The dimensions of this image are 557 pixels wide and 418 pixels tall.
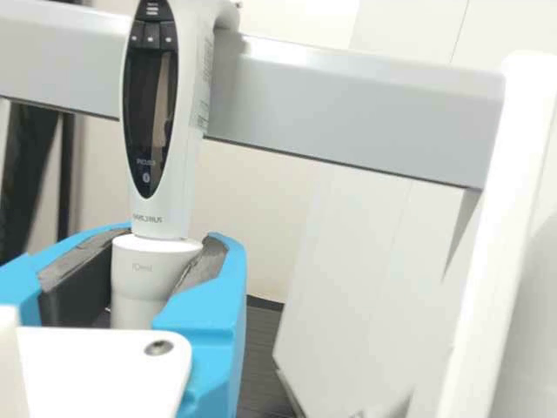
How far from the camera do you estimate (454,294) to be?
170mm

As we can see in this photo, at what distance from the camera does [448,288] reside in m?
0.176

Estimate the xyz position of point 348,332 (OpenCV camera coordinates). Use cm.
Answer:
(6.3, 11.7, 36.1)

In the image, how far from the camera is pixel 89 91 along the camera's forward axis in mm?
189

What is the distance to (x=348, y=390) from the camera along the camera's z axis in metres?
0.346

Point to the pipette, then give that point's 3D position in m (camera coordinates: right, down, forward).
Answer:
(155, 208), at (-0.037, 0.000, 0.110)

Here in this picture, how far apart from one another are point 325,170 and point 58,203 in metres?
1.023

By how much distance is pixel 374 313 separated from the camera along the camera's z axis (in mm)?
330

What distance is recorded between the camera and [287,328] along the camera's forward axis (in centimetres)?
48.5

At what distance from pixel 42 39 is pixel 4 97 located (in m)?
0.038

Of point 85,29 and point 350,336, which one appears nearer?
point 85,29

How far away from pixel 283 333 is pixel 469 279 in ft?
1.198

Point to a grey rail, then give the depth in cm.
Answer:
(348, 104), 16.9 cm

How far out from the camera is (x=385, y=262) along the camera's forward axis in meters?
0.325

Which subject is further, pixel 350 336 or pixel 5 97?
pixel 350 336

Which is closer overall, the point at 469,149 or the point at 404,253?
the point at 469,149

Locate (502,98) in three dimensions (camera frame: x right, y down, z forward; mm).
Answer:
(92, -46, 161)

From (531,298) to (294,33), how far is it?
2.817 feet

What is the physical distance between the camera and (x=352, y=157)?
0.562ft
